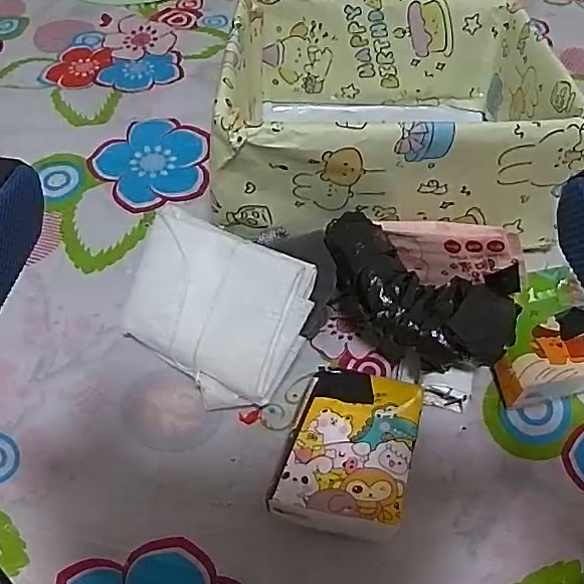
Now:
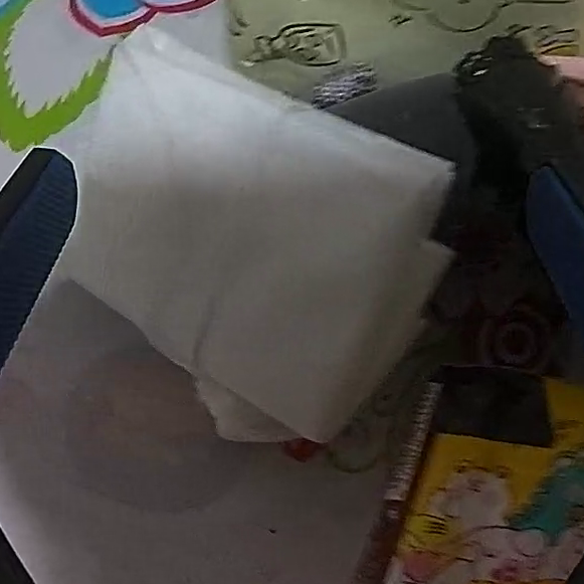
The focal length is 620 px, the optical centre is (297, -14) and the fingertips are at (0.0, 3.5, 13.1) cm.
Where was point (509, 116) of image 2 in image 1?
[346, 247]
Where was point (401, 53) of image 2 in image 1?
[300, 220]
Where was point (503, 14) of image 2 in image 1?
[351, 200]
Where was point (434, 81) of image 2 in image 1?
[316, 233]
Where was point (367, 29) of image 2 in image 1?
[282, 209]
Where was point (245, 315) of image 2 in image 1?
[220, 335]
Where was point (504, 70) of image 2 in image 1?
[347, 227]
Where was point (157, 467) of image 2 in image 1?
[172, 431]
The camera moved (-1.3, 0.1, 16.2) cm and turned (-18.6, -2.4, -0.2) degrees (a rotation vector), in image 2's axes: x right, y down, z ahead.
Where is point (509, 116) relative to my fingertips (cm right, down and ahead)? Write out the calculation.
Same point in image 1: (346, 247)
Lens distortion: large, but it mostly cancels out here
Without the rotation = (346, 247) rotated by (18.6, 2.4, 0.2) degrees = (367, 33)
Disparity in x = 367 − 509 = -142 px
Pixels from centre = 367 − 297 = 70 px
Depth = (focal length × move right − pixels from centre × move ahead) ÷ disparity = (620 × (-1.3) − 70 × 16.2) ÷ (-142) = (-806 − 1134) ÷ (-142) = -1940 ÷ (-142) = 13.7 cm
Right of the camera ≈ 5.0 cm
Down from the camera ≈ 3.0 cm
From the fingertips = (right, down, depth) − fingertips = (5.0, 3.0, 13.7) − (0.0, 3.5, 13.1) = (5.0, -0.5, 0.6) cm
Between the fingers? maybe
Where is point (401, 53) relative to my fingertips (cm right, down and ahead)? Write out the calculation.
Same point in image 1: (300, 220)
Lens distortion: large, but it mostly cancels out here
Without the rotation = (300, 220) rotated by (18.6, 2.4, 0.2) degrees = (325, 9)
Disparity in x = 325 − 401 = -76 px
Pixels from centre = 325 − 297 = 28 px
Depth = (focal length × move right − pixels from centre × move ahead) ÷ disparity = (620 × (-1.3) − 28 × 16.2) ÷ (-76) = (-806 − 453.6) ÷ (-76) = -1259.6 ÷ (-76) = 16.6 cm
Right of the camera = (x − centre x) × depth ÷ focal length = (401 − 297) × 16.6 ÷ 620 = 2.8 cm
Down from the camera = (y − centre y) × depth ÷ focal length = (53 − (-14)) × 16.6 ÷ 620 = 1.8 cm
From the fingertips = (right, down, depth) − fingertips = (2.8, 1.8, 16.6) − (0.0, 3.5, 13.1) = (2.8, -1.7, 3.5) cm
Between the fingers? no
